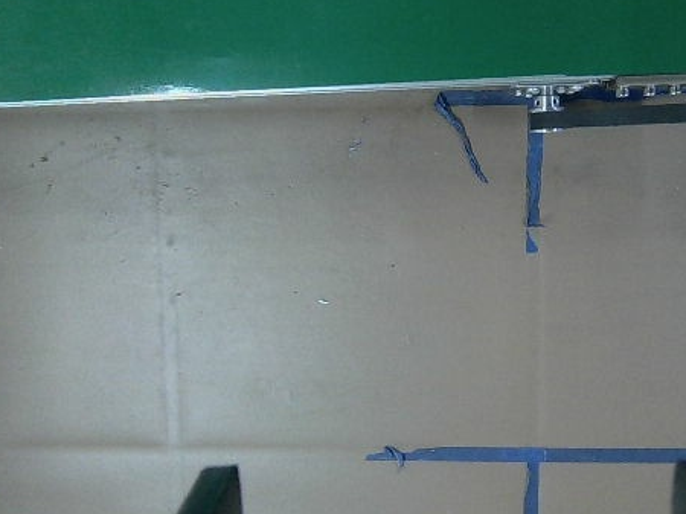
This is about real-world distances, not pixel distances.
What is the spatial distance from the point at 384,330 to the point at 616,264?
15.9 centimetres

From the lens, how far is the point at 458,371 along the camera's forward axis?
0.476 meters

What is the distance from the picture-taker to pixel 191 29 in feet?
1.314

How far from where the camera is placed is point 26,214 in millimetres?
503

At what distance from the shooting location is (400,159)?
46.3 cm

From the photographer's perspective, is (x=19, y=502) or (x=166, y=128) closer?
(x=166, y=128)

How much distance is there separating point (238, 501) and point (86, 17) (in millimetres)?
342

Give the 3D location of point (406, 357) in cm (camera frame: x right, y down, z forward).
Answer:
(4.3, 6.8, 48.0)

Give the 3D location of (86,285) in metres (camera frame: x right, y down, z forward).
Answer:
(-0.175, 0.019, 0.504)

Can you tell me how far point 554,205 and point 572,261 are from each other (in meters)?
0.039

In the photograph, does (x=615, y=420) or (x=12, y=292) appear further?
(x=12, y=292)

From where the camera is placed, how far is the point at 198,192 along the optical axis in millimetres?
485

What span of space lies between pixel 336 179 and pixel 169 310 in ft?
0.478

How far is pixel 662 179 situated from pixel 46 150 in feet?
1.345

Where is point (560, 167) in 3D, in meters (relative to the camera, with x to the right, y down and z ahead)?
(0.141, -0.058, 0.449)

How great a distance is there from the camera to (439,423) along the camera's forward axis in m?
0.482

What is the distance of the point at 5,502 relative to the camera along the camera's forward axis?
0.533 meters

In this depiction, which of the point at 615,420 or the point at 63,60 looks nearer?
the point at 63,60

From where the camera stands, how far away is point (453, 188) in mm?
461

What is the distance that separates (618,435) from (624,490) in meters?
0.038

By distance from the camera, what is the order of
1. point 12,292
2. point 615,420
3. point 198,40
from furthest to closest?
point 12,292 → point 615,420 → point 198,40

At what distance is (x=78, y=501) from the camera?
525 millimetres

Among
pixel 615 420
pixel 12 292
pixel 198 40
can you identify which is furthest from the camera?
pixel 12 292
